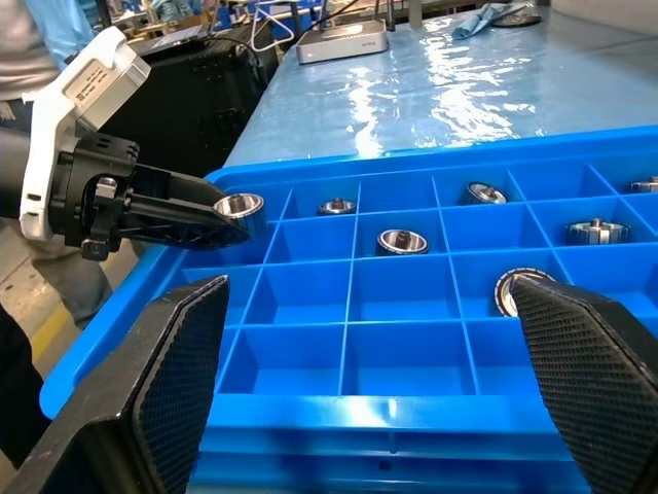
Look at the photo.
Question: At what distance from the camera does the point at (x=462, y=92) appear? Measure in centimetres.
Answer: Estimated at 56 centimetres.

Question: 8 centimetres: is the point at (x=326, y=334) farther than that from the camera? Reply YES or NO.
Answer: YES

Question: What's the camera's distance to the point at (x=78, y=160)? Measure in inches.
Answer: About 8 inches.

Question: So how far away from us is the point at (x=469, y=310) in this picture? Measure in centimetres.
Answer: Somewhere near 22 centimetres.

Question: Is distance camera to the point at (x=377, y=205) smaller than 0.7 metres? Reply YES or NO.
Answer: YES

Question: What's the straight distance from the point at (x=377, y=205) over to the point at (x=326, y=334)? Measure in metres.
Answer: About 0.13 metres.

